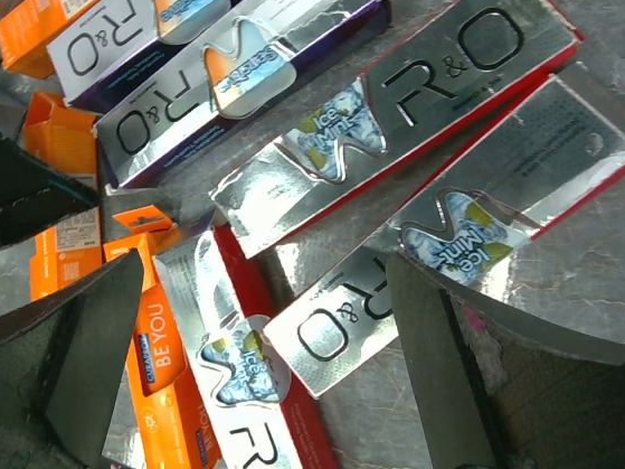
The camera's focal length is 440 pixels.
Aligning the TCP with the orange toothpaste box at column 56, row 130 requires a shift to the left.
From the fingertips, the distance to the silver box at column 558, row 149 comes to 14 cm.
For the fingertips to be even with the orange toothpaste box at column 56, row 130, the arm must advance 16 cm.
